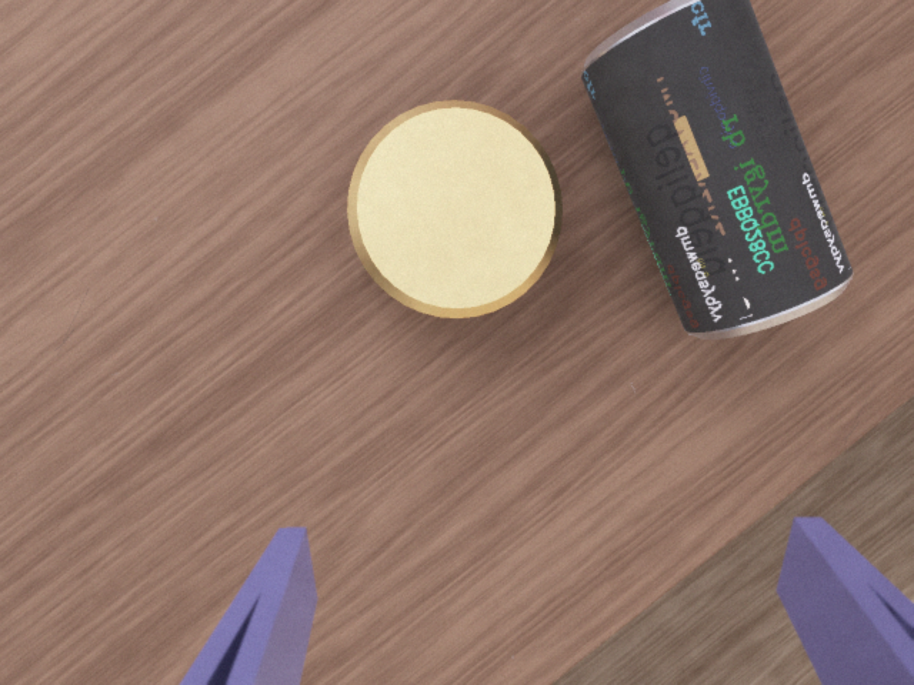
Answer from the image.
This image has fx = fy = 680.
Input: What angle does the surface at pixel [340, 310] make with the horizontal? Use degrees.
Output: 0
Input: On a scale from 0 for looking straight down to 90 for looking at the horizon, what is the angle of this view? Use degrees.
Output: 6
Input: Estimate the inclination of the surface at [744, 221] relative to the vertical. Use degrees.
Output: 69
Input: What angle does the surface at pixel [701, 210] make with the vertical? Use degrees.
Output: 49
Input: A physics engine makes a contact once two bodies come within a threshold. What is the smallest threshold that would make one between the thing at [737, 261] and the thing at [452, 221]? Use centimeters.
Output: 2.5
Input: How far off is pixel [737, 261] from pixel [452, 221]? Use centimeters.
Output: 10.7
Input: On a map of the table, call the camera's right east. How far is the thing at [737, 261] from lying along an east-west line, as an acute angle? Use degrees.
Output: 66
